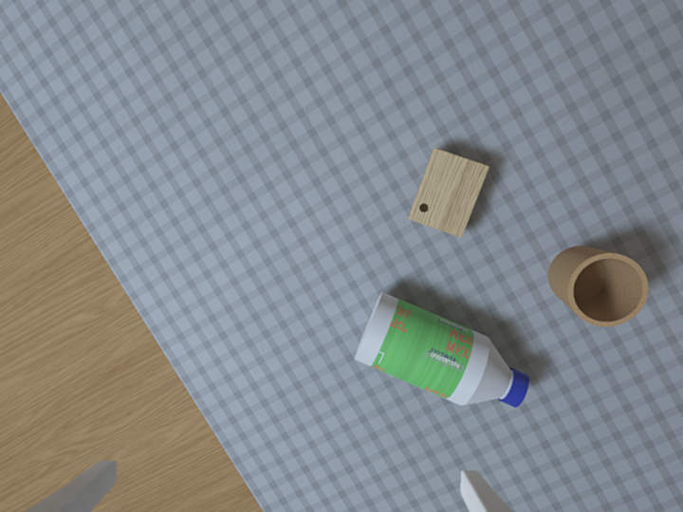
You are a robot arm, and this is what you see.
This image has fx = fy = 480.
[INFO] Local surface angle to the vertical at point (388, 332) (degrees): 71°
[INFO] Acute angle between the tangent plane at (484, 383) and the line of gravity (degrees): 57°
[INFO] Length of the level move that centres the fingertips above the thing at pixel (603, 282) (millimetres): 175 mm
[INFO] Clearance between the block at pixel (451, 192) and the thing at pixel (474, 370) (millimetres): 67 mm
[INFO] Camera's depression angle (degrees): 78°
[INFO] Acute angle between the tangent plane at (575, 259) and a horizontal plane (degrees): 88°
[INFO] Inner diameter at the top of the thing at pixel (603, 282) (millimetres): 48 mm
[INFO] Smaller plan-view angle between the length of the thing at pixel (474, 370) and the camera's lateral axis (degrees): 22°
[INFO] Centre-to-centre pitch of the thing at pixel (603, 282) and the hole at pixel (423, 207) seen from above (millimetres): 147 mm
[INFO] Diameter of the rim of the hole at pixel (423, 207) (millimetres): 8 mm
